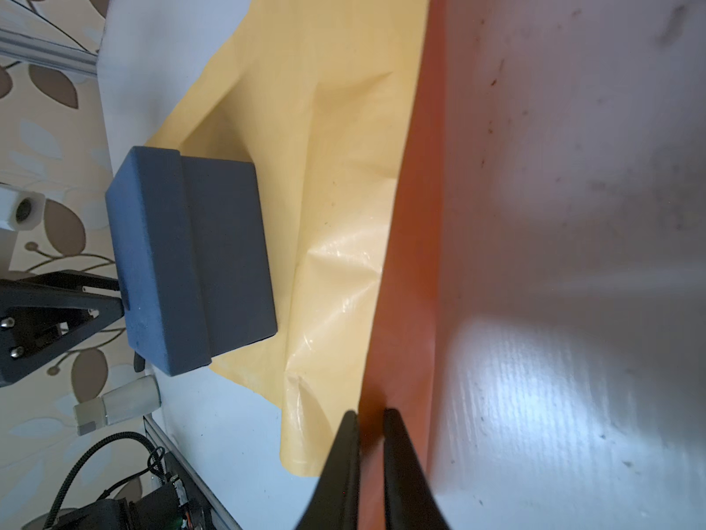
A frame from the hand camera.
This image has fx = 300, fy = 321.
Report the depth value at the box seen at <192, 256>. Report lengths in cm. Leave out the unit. 19.5
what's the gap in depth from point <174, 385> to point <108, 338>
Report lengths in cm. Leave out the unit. 19.3
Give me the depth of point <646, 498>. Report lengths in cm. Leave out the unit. 8.9
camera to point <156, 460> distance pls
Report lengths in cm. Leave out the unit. 55.8
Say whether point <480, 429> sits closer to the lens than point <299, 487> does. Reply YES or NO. YES.
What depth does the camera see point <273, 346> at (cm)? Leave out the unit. 23.7
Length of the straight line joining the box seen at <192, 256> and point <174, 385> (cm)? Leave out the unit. 39.4
